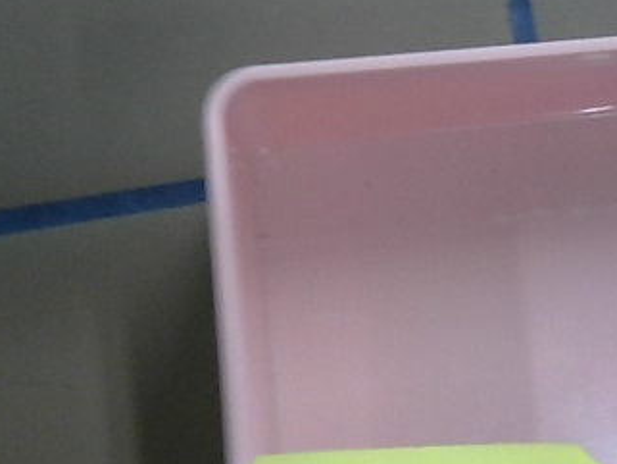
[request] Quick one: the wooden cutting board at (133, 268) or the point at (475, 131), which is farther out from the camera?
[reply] No wooden cutting board in view
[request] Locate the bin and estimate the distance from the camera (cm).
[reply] (246, 324), 28.6 cm
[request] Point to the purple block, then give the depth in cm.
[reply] Not in the image
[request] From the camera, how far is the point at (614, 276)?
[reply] 36.2 cm
